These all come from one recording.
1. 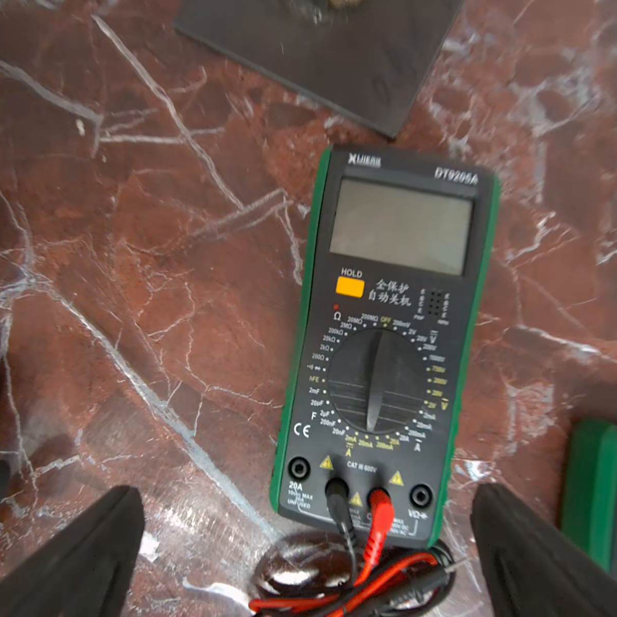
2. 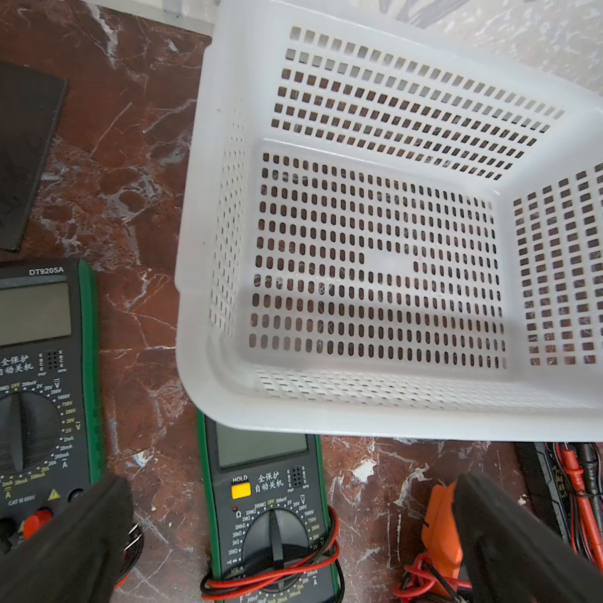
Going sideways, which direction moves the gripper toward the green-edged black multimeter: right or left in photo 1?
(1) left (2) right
(2)

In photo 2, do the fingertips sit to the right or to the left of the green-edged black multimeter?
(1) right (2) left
(1)

